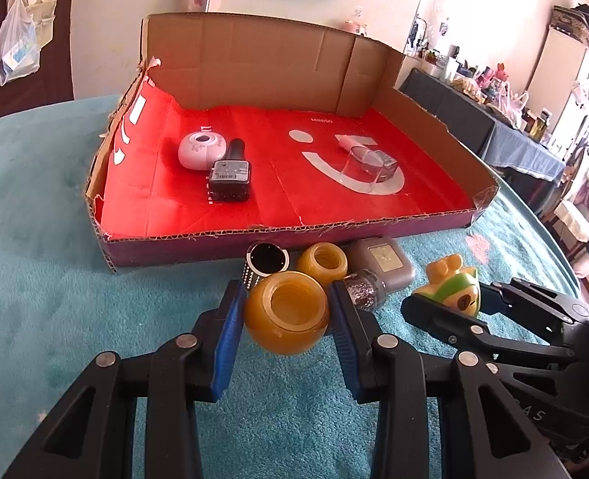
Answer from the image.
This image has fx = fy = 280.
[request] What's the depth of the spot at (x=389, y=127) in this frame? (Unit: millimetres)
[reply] That's 382 millimetres.
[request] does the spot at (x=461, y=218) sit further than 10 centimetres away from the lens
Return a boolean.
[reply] true
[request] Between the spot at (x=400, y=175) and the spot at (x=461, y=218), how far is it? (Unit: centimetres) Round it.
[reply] Approximately 10 centimetres.
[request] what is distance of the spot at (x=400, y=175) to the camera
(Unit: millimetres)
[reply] 325 millimetres, roughly.
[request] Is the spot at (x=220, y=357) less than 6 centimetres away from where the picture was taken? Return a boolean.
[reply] false
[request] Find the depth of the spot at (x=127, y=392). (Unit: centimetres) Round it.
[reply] Roughly 6 centimetres from the viewpoint.
